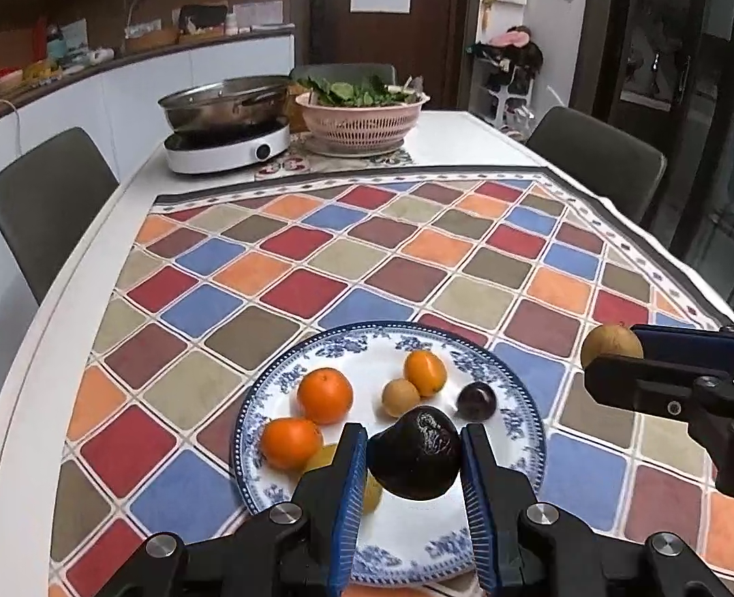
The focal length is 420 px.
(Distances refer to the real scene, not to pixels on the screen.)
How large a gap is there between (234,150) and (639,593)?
745 millimetres

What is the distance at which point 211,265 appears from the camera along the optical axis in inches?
18.57

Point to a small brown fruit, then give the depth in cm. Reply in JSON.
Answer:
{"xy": [400, 398], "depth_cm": 28.8}

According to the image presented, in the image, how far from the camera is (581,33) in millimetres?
1465

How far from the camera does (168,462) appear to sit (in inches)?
10.52

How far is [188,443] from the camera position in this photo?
0.282 meters

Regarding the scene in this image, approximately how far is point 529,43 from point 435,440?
2336 millimetres

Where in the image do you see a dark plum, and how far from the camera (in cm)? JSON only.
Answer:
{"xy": [476, 400], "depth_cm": 28.4}

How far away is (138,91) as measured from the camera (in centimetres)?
150.4

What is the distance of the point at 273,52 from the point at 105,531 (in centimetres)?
186.6

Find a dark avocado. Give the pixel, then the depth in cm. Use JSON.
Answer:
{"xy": [416, 452], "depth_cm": 10.6}

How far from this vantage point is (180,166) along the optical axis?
2.254 ft

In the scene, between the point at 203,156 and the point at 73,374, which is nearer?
the point at 73,374

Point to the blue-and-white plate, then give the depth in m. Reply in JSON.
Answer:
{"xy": [513, 411], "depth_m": 0.288}

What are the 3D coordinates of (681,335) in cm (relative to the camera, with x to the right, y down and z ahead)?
(12.1, 1.2, 12.9)

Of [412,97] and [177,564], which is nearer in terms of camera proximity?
[177,564]

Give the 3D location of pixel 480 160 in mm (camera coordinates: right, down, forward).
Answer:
(217, -275, 775)

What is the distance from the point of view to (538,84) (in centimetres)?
187.9

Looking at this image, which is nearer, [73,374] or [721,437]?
[721,437]

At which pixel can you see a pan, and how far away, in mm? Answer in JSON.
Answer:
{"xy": [227, 128], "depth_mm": 671}

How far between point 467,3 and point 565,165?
170.5cm

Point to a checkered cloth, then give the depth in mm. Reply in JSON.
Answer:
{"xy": [390, 260], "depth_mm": 470}

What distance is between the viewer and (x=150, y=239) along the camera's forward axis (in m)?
0.530
